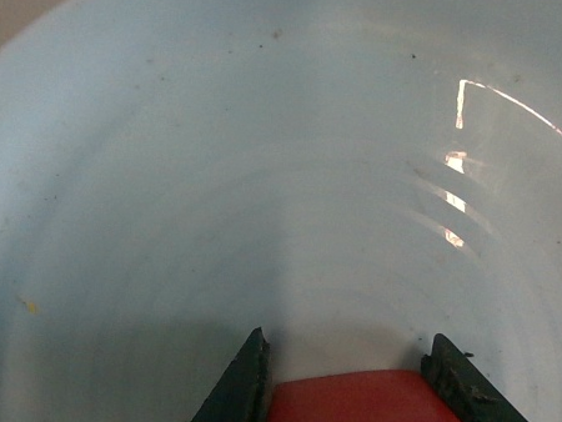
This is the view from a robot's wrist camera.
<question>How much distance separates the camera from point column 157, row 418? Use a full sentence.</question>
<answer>In camera coordinates, point column 157, row 418 has a depth of 4.2 inches.</answer>
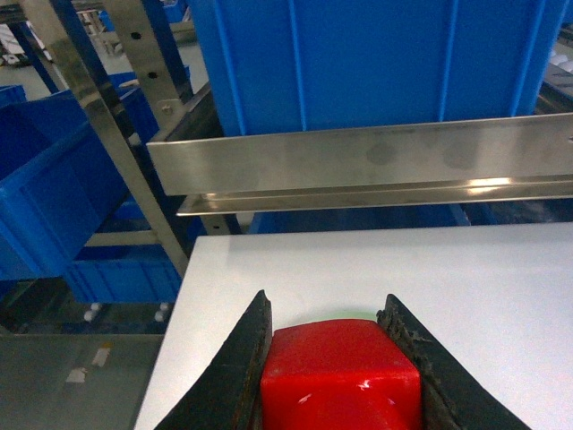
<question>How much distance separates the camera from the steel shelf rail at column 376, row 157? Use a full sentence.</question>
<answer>In camera coordinates, the steel shelf rail at column 376, row 157 has a depth of 14.7 inches.</answer>
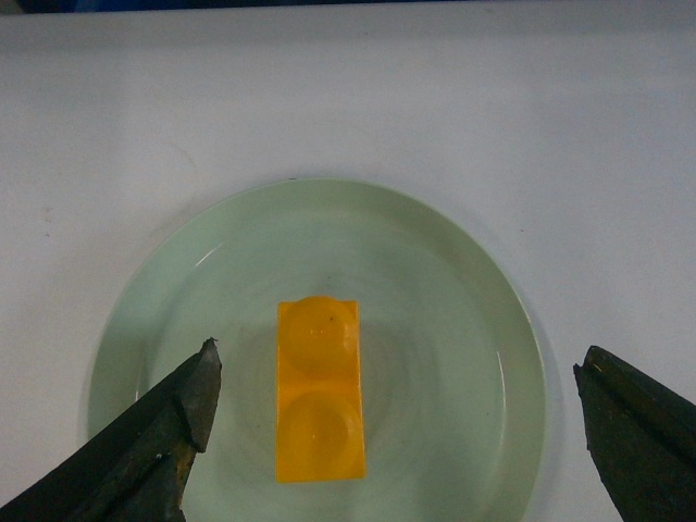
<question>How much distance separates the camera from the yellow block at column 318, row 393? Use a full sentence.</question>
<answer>In camera coordinates, the yellow block at column 318, row 393 has a depth of 5.4 inches.</answer>
